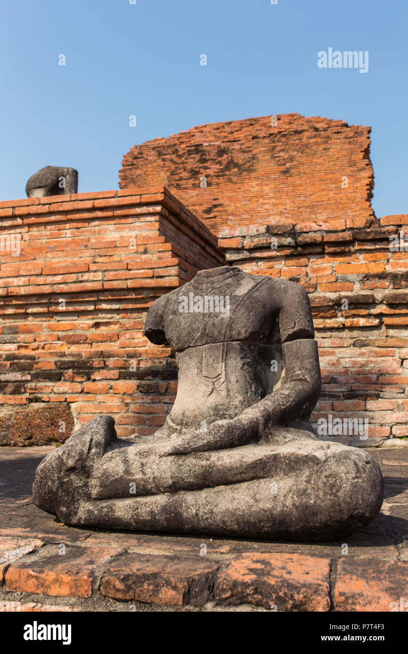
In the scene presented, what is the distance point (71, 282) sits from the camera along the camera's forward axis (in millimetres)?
4895

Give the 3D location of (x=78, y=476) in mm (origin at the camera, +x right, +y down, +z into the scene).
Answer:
(-556, 662, 2104)

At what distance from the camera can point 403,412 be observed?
4477 mm

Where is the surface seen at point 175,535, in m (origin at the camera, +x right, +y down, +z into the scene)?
(-0.12, 0.89, 2.02)

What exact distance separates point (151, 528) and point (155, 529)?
0.01 metres

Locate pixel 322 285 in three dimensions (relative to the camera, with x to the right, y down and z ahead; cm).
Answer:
(120, -42, 485)

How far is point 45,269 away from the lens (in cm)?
498

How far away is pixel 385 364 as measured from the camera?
15.0 feet

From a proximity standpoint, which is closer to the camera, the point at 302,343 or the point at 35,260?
the point at 302,343

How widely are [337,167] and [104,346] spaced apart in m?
8.48

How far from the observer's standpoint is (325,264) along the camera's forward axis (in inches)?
192

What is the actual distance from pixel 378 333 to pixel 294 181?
7591 mm

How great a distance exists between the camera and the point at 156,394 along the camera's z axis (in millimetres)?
4574

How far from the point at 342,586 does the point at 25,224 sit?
4.79 meters

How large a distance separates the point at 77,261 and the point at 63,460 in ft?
10.5

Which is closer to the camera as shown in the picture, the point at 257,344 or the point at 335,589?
the point at 335,589

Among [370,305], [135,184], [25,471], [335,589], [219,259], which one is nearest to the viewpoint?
[335,589]

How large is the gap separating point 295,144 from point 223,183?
196 centimetres

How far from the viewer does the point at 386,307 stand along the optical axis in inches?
183

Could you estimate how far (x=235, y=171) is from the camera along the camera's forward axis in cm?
1184

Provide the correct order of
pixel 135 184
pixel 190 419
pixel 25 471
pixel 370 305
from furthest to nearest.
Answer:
pixel 135 184 > pixel 370 305 > pixel 25 471 > pixel 190 419

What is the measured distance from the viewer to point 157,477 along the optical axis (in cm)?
202

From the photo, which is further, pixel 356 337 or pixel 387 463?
pixel 356 337
